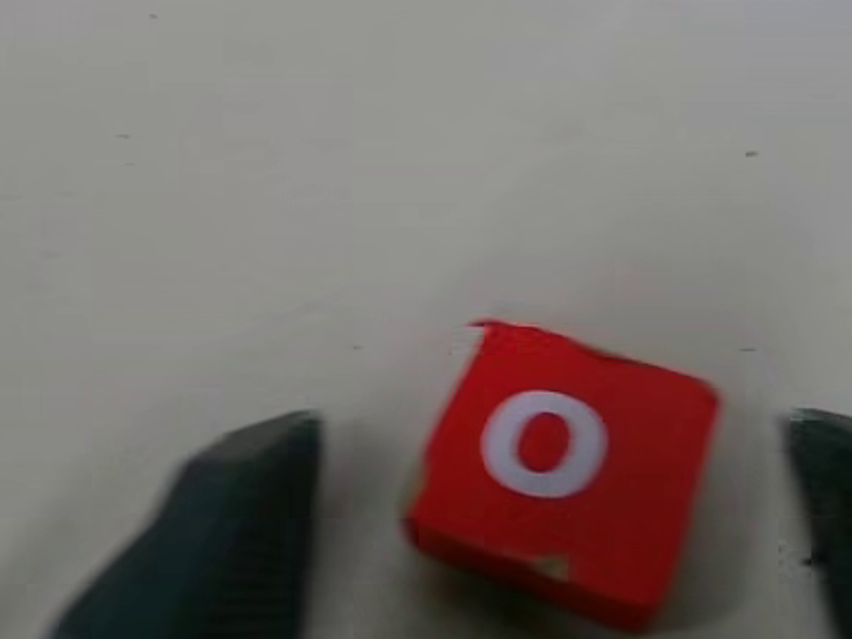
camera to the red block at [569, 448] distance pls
It's roughly 3.5 in from the lens.
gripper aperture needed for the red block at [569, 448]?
I'd estimate 1.1 in.
